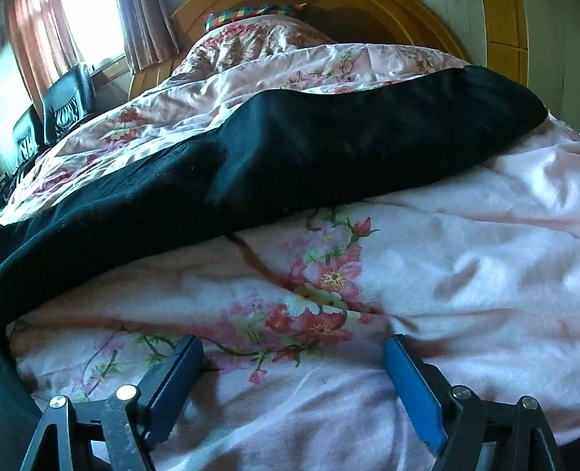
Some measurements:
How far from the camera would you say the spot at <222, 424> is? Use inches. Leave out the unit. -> 3.0
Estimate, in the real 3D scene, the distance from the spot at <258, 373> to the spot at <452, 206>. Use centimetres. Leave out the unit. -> 13.1
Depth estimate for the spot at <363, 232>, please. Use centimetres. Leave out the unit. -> 13.1
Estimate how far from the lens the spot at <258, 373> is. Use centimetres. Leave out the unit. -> 9.1
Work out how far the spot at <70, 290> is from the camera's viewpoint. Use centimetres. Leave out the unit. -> 14.4
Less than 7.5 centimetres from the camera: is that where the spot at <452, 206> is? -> no
